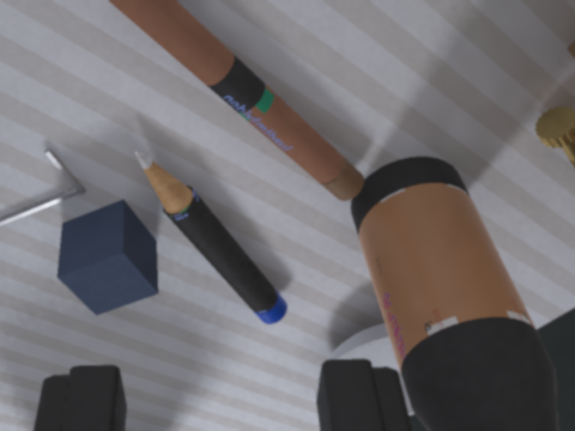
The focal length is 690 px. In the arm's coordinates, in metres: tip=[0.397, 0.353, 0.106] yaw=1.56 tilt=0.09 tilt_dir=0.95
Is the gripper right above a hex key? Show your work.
Hex key: at (29, 208)
Going straight down, the gripper lands at: (186, 44)
Error right in the image ≈ -0.062 m
Error up in the image ≈ -0.073 m
Image right, in the arm's axes = (cos(yaw), sin(yaw)) = (cos(1.56), sin(1.56)) = (0.011, 1.000)
Image up, in the arm's axes = (-sin(yaw), cos(yaw)) = (-1.000, 0.011)
Move = error right × image right + error up × image up = -0.062 × (0.011, 1.000) + (-0.073) × (-1.000, 0.011) = (0.072, -0.063) m
Goal = tip + move = (0.397, 0.353) + (0.072, -0.063) = (0.469, 0.290) m
Length of the move = √(0.072² + (-0.063)²) = 0.096 m
Lined up (within 0.02 m)? 0.096 ≥ 0.02, so no
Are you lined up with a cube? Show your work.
Cube: at (108, 258)
Going straight down, the gripper lands at: (186, 44)
Error right in the image ≈ -0.032 m
Error up in the image ≈ -0.075 m
Image right, in the arm's axes = (cos(yaw), sin(yaw)) = (cos(1.56), sin(1.56)) = (0.011, 1.000)
Image up, in the arm's axes = (-sin(yaw), cos(yaw)) = (-1.000, 0.011)
Move = error right × image right + error up × image up = -0.032 × (0.011, 1.000) + (-0.075) × (-1.000, 0.011) = (0.075, -0.033) m
Goal = tip + move = (0.397, 0.353) + (0.075, -0.033) = (0.472, 0.320) m
Length of the move = √(0.075² + (-0.033)²) = 0.082 m
Lined up (within 0.02 m)? 0.082 ≥ 0.02, so no
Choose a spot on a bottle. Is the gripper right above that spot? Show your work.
Bottle: at (451, 304)
Going straight down, the gripper lands at: (186, 44)
Error right in the image ≈ 0.076 m
Error up in the image ≈ -0.064 m
Image right, in the arm's axes = (cos(yaw), sin(yaw)) = (cos(1.56), sin(1.56)) = (0.011, 1.000)
Image up, in the arm's axes = (-sin(yaw), cos(yaw)) = (-1.000, 0.011)
Move = error right × image right + error up × image up = 0.076 × (0.011, 1.000) + (-0.064) × (-1.000, 0.011) = (0.065, 0.075) m
Goal = tip + move = (0.397, 0.353) + (0.065, 0.075) = (0.462, 0.428) m
Length of the move = √(0.065² + 0.075²) = 0.099 m
Lined up (within 0.02 m)? 0.099 ≥ 0.02, so no
